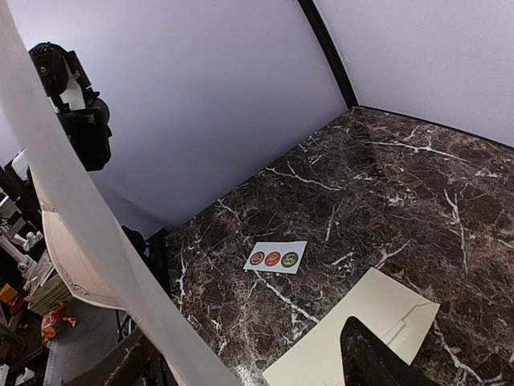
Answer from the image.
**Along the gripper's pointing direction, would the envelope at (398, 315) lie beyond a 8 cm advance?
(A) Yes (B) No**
A

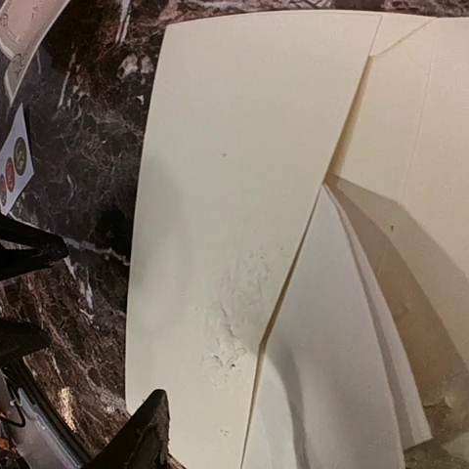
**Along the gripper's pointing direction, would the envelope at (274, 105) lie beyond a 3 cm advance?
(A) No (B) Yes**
B

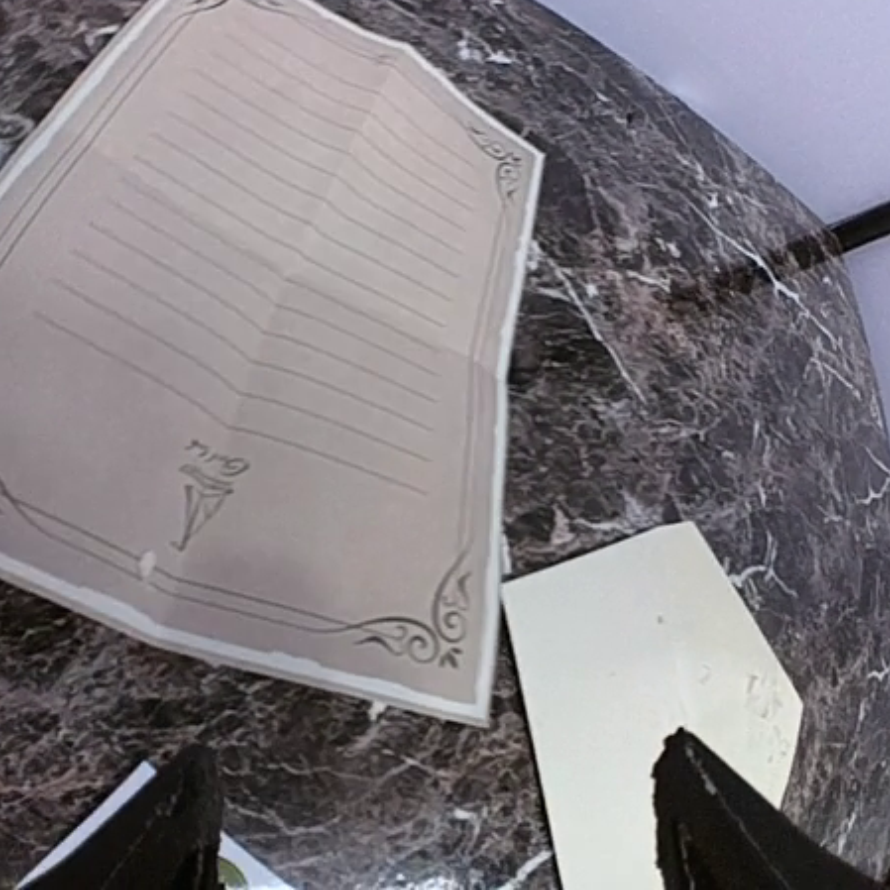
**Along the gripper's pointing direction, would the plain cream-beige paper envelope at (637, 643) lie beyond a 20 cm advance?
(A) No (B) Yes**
A

